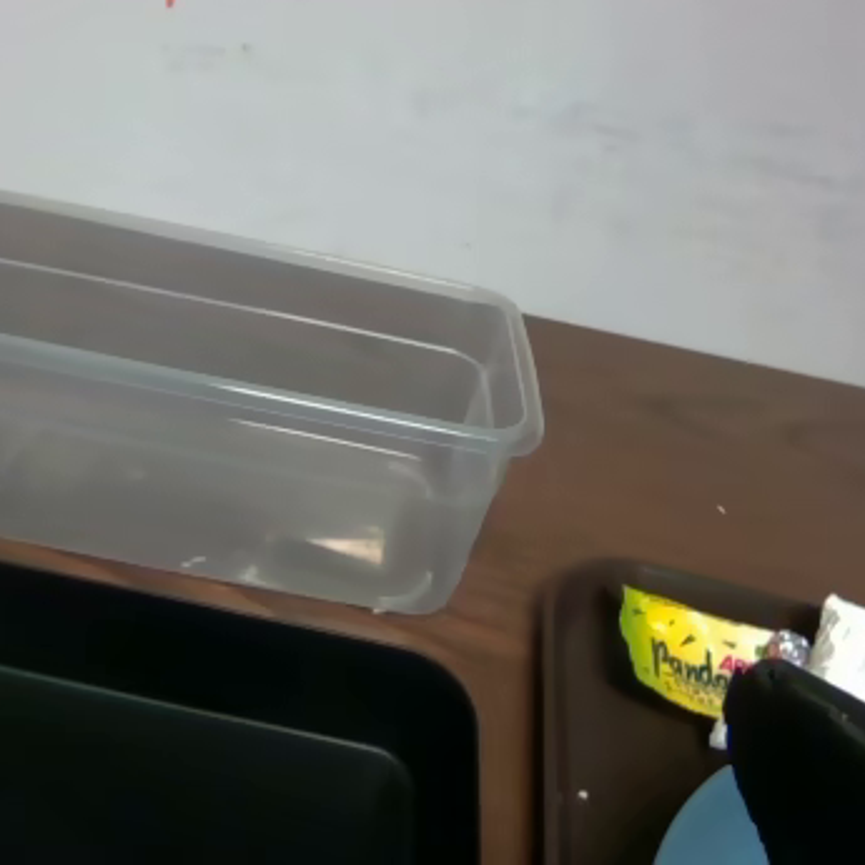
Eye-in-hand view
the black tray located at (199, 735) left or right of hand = Left
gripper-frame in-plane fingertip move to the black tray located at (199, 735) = Left: 50 mm, down: 140 mm
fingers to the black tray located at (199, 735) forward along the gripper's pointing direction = 123 mm
